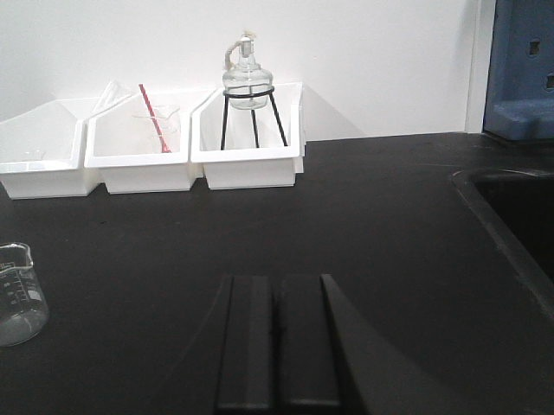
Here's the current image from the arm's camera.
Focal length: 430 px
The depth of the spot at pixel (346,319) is 9 centimetres.
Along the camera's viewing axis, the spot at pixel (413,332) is 34 centimetres out.
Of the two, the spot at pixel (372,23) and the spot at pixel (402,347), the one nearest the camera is the spot at pixel (402,347).
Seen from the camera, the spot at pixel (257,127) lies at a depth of 74 centimetres.
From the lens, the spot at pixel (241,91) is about 63 centimetres away.
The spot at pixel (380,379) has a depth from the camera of 7 centimetres.
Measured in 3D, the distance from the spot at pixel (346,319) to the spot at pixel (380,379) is 2 centimetres.
